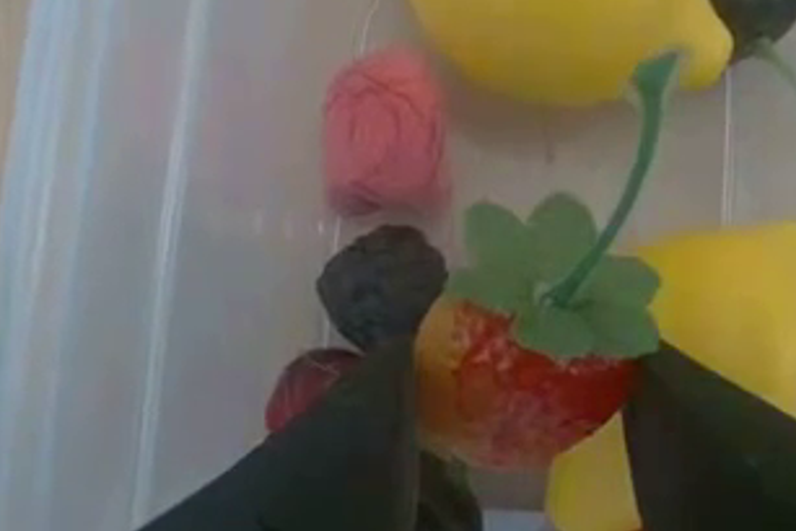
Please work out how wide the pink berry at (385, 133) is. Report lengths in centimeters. About 2.1 centimeters.
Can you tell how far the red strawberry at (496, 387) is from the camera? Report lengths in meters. Its depth is about 0.099 meters.
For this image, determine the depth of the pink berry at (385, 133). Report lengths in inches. Approximately 5.7 inches.
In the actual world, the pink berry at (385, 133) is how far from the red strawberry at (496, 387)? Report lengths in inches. 2.4 inches
